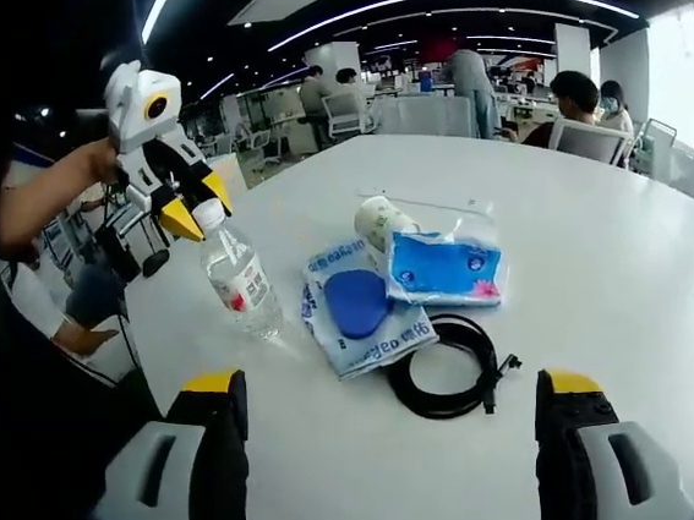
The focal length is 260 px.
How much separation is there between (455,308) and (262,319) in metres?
0.24

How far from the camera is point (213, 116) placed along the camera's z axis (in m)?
5.12

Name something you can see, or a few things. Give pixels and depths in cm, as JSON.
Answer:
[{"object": "blue-and-white packet", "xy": [366, 352], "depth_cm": 26.0}]

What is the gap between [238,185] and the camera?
7.002 ft

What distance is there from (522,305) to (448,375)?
0.14 m

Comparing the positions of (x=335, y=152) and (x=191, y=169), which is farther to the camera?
(x=335, y=152)

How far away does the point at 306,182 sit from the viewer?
2.576 ft

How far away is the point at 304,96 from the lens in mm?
3340

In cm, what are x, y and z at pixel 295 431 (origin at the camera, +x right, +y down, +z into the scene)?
(-6.1, 18.0, 22.7)

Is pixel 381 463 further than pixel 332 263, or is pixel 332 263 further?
pixel 332 263

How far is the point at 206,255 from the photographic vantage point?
236mm

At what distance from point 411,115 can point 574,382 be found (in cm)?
140.5

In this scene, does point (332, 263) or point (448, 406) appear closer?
point (448, 406)

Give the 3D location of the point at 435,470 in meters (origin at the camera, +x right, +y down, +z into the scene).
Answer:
(0.071, 0.192, 0.166)

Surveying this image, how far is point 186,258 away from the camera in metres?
0.58

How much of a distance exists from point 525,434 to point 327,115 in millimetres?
3758

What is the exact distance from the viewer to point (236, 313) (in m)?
0.28

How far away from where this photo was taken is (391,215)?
0.38 m
